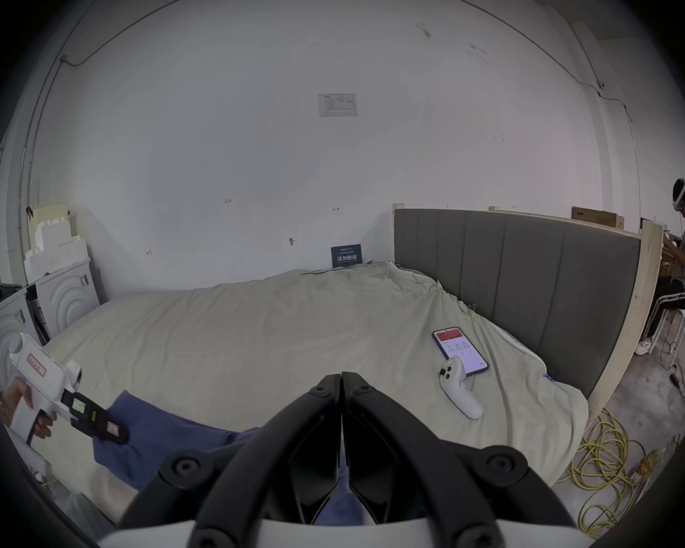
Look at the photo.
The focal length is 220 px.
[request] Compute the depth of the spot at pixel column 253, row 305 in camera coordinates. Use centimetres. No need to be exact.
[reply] 81 cm
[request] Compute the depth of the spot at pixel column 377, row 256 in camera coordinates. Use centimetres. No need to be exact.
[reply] 133 cm
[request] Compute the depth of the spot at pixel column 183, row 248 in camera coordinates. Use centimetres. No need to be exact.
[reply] 112 cm
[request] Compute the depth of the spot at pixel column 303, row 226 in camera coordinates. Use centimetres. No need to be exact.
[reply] 121 cm
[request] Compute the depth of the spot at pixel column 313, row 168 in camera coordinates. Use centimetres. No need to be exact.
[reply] 114 cm
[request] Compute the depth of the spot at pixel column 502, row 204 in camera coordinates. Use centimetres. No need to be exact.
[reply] 137 cm
